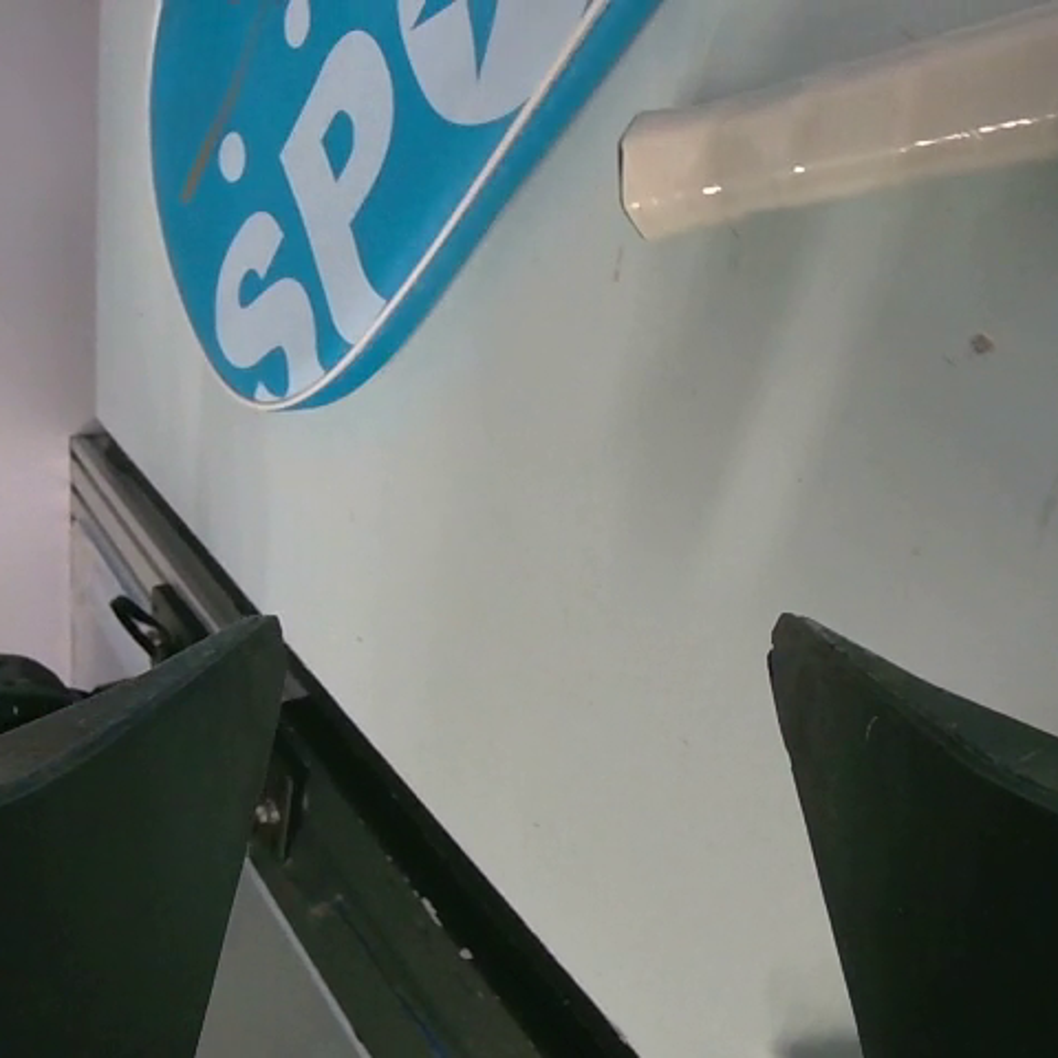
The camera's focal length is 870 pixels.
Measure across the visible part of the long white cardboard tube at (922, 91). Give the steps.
Physical span ≈ 2.4 cm
Opposite edges: (914, 45), (939, 175)
Span in pixels = √((939 - 914)² + (175 - 45)²) = 132 px
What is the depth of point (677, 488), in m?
0.240
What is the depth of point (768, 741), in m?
0.228
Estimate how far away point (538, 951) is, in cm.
31.9
